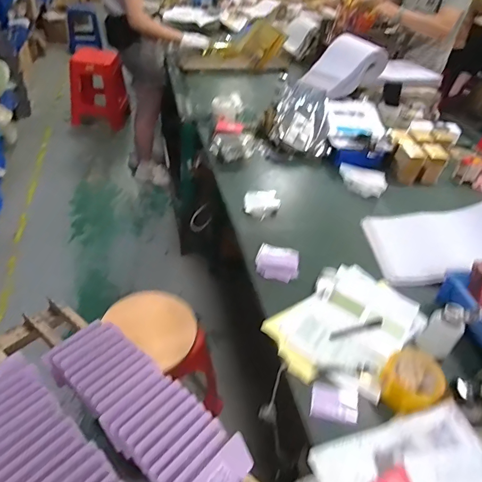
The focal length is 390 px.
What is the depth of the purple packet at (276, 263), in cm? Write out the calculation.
Endpoints: (254, 259), (298, 267)
Real span ≈ 11.5 cm
Span in the image = sqrt((298 - 254)^2 + (267 - 259)^2) = 45 px
Distance = focal length * real span / span in the image = 390 * 11.5 / 45 = 99.7 cm
